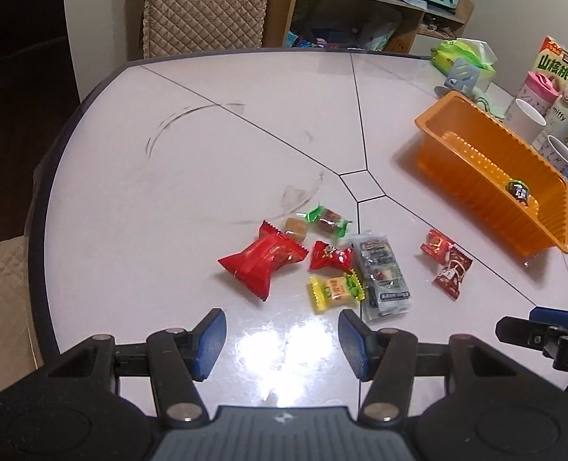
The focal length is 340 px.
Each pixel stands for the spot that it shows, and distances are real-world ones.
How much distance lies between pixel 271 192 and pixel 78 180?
22.7cm

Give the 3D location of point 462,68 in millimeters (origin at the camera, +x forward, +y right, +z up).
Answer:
(570, 371, 338)

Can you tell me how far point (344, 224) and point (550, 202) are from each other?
0.404 m

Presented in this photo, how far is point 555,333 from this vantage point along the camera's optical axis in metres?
0.159

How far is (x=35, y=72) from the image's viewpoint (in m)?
1.615

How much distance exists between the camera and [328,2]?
127.9 centimetres

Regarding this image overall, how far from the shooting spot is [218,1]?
3.067 ft

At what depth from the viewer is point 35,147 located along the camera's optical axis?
4.151 feet

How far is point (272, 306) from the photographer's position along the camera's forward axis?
0.959 ft

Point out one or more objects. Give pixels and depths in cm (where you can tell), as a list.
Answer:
- big red packet (262, 259): 28.1 cm
- orange tray (539, 215)
- yellow candy (334, 292): 29.6 cm
- grey packet (379, 273): 30.2 cm

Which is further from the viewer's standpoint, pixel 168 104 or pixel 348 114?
pixel 348 114

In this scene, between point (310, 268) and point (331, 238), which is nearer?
point (310, 268)

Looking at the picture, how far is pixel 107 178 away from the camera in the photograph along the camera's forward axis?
0.342 metres

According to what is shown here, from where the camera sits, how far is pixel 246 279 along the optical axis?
280mm

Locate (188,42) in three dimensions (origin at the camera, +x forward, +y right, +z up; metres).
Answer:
(1.008, -0.332, 0.654)

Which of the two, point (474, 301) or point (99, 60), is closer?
point (474, 301)

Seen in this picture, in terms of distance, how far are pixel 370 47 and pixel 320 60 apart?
0.906m

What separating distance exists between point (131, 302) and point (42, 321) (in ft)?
0.300
